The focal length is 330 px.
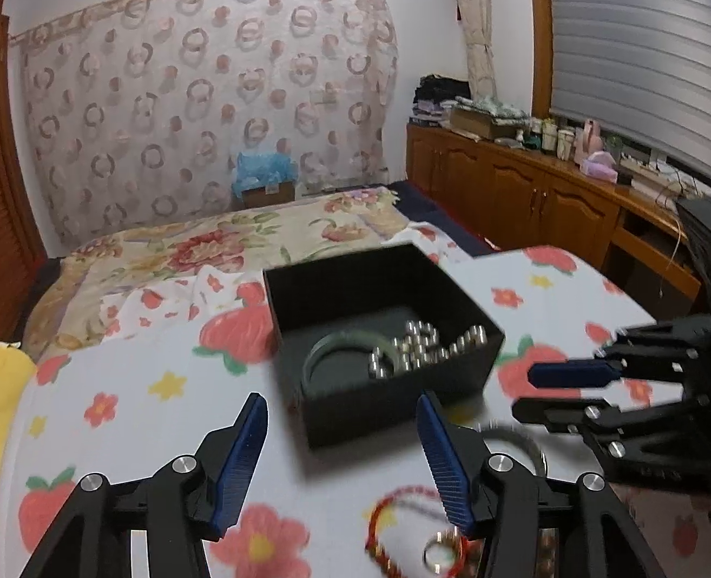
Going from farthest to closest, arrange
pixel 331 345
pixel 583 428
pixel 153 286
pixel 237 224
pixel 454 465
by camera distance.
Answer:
pixel 237 224 > pixel 153 286 > pixel 331 345 > pixel 583 428 > pixel 454 465

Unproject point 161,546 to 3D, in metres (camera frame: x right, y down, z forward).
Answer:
(-0.037, 0.048, 0.041)

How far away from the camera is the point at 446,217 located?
1.181 meters

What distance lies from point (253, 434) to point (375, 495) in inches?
4.08

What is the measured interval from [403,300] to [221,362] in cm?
16.5

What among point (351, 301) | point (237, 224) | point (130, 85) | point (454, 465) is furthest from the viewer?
point (130, 85)

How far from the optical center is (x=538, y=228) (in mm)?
1343

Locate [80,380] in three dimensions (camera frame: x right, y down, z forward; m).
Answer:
(-0.249, 0.077, 0.217)

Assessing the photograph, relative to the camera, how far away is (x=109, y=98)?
1.248 meters

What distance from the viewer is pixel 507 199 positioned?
1477 millimetres

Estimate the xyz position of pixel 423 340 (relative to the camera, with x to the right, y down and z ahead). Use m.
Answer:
(0.051, 0.038, 0.245)

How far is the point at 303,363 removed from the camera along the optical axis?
235 mm

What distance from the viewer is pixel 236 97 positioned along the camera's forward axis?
1605 millimetres

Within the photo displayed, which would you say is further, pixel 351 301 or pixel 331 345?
pixel 351 301

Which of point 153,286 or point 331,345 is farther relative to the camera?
point 153,286

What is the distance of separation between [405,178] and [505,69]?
108.7cm

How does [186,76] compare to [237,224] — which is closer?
[237,224]

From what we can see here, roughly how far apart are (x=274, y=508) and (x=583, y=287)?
389 mm

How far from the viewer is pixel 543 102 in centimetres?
147.9

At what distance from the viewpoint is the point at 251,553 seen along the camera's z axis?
0.127 m

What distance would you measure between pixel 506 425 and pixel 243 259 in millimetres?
917

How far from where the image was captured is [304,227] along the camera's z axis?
1.150 m

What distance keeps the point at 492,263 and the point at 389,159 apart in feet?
6.590
